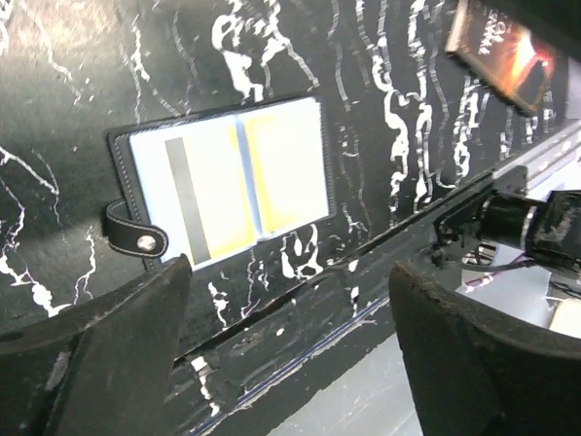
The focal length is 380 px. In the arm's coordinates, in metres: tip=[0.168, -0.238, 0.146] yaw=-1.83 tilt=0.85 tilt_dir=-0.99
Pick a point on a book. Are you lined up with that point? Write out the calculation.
Book: at (499, 49)
Going straight down, the gripper lands at: (175, 204)
Error right in the picture ≈ 0.368 m
Error up in the picture ≈ 0.123 m
Picture right, in the arm's axes = (cos(yaw), sin(yaw)) = (cos(-1.83), sin(-1.83)) = (-0.256, -0.967)
Picture up, in the arm's axes = (-sin(yaw), cos(yaw)) = (0.967, -0.256)
Move = error right × picture right + error up × picture up = 0.368 × (-0.256, -0.967) + 0.123 × (0.967, -0.256) = (0.025, -0.387) m
New position = tip + move = (0.168, -0.238) + (0.025, -0.387) = (0.193, -0.625) m
Length of the move = √(0.025² + (-0.387)²) = 0.388 m
Lined up (within 0.02 m)? 0.388 ≥ 0.02, so no
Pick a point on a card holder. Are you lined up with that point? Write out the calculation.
Card holder: at (218, 182)
Going straight down, the gripper lands at: (175, 204)
Error right in the picture ≈ 0.030 m
Error up in the picture ≈ 0.011 m
Picture right, in the arm's axes = (cos(yaw), sin(yaw)) = (cos(-1.83), sin(-1.83)) = (-0.256, -0.967)
Picture up, in the arm's axes = (-sin(yaw), cos(yaw)) = (0.967, -0.256)
Move = error right × picture right + error up × picture up = 0.030 × (-0.256, -0.967) + 0.011 × (0.967, -0.256) = (0.003, -0.032) m
New position = tip + move = (0.168, -0.238) + (0.003, -0.032) = (0.171, -0.270) m
Length of the move = √(0.003² + (-0.032)²) = 0.032 m
Lined up (within 0.02 m)? 0.032 ≥ 0.02, so no
